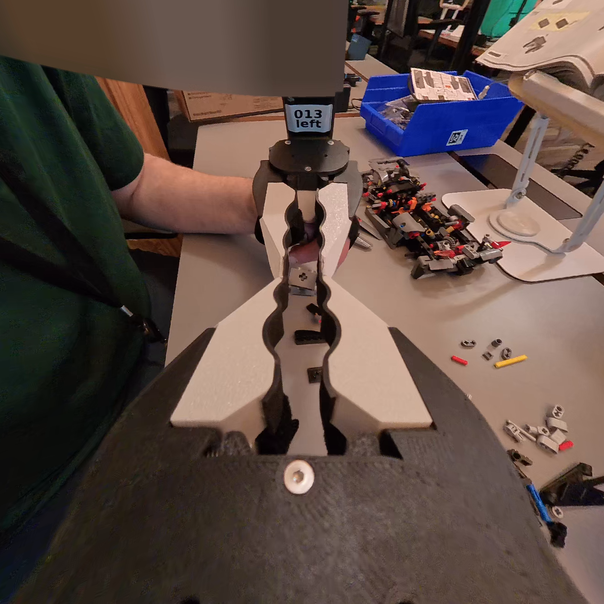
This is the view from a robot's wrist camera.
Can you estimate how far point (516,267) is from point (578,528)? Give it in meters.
Roughly 0.298 m.
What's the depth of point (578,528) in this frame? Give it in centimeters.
About 19.7 cm from the camera.
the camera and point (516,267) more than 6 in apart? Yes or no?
Yes.
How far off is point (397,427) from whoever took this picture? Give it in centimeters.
Approximately 6.3 cm.
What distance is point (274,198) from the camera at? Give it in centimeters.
Its depth is about 21.1 cm.
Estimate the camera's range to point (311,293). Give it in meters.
That's 0.154 m.
